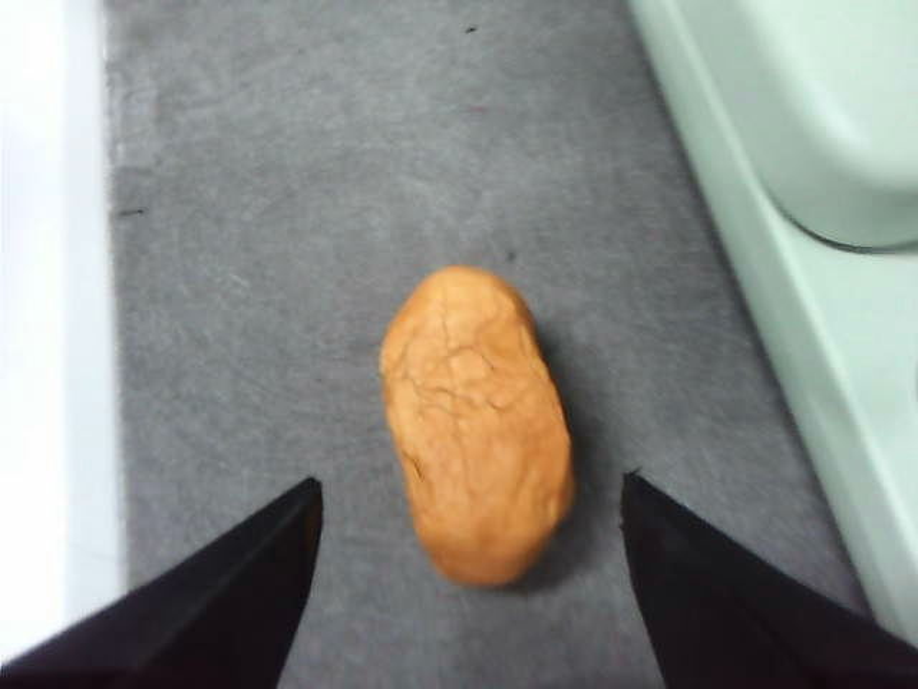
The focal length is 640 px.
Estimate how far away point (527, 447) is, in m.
0.171
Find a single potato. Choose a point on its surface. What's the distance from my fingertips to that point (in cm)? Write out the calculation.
Where the fingertips would meet: pixel (475, 497), depth ~ 12.3 cm
Single potato: pixel (476, 419), depth ~ 17.4 cm
Forward = object depth - fingertip depth = 17.4 - 12.3 = 5.1 cm
Right of the fingertips ~ 0.1 cm
Down from the fingertips ~ -0.9 cm
Distance = sqrt(forward**2 + right**2 + down**2) = sqrt(5.1**2 + 0.1**2 + (-0.9)**2) = 5.2 cm
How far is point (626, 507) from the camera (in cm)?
11.7
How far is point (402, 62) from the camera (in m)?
0.278
